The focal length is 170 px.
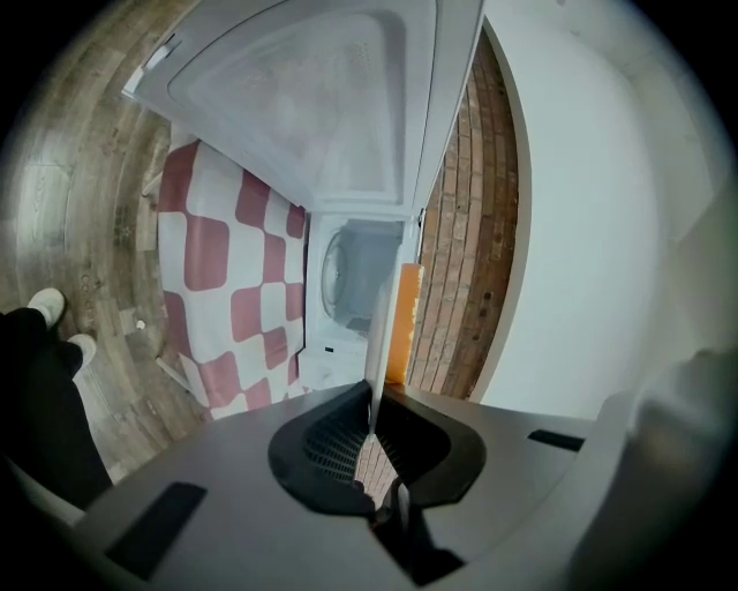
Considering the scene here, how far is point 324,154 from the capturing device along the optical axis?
6.57 inches

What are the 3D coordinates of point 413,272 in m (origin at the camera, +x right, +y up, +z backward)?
(0.027, 0.014, -0.105)

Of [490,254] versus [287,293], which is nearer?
[287,293]

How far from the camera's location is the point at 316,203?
0.306 m

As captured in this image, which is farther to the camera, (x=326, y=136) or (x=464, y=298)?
(x=464, y=298)

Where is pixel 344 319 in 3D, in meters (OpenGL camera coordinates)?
(-0.077, -0.072, -0.529)

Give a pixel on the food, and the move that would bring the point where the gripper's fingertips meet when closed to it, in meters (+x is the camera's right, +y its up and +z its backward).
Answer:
(407, 323), offset (0.015, 0.036, 0.006)

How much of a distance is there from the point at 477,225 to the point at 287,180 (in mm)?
702

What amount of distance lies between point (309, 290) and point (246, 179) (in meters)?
0.257

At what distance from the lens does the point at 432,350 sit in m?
0.743

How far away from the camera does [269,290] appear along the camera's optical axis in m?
0.290

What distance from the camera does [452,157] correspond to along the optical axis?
578 millimetres

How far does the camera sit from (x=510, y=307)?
1.849 ft

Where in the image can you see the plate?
[377, 336]

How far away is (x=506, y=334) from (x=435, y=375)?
377 mm

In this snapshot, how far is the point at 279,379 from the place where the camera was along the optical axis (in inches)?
13.35

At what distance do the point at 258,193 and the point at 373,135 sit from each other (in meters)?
0.192

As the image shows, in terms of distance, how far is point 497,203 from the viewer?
58.2 centimetres
